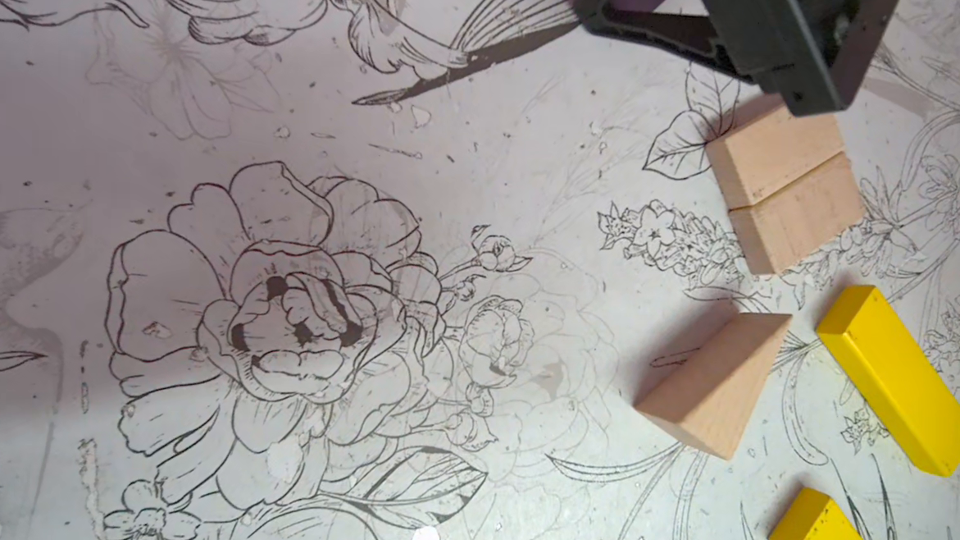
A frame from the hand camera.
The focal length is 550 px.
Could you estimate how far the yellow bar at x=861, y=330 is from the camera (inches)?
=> The depth is 9.7 in.
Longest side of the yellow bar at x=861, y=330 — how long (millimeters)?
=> I'd say 96 mm.
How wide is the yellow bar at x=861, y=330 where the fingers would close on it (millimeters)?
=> Something like 34 mm.
